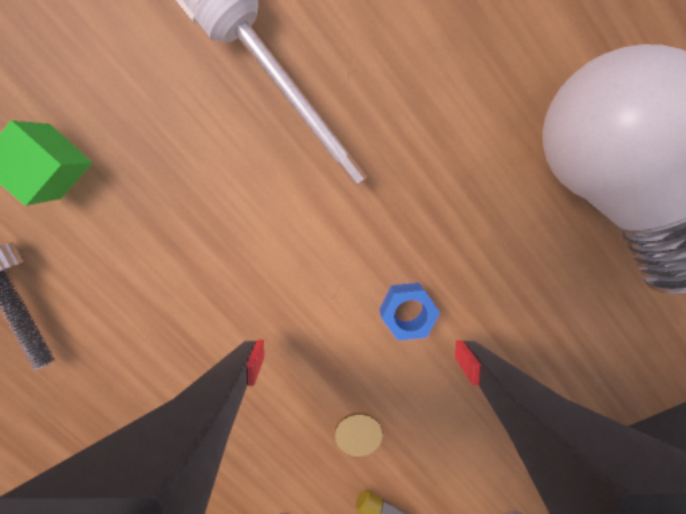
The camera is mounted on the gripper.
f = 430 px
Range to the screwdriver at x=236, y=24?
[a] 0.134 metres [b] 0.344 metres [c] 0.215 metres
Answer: [a] 0.134 metres
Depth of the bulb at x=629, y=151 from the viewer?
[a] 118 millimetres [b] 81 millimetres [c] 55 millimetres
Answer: [a] 118 millimetres
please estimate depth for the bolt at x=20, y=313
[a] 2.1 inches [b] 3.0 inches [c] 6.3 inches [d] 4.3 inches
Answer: [c] 6.3 inches
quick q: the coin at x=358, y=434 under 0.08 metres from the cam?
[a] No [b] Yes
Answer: [a] No
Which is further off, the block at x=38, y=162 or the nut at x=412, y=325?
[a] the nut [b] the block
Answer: [a] the nut
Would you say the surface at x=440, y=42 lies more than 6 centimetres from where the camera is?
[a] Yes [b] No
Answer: [a] Yes
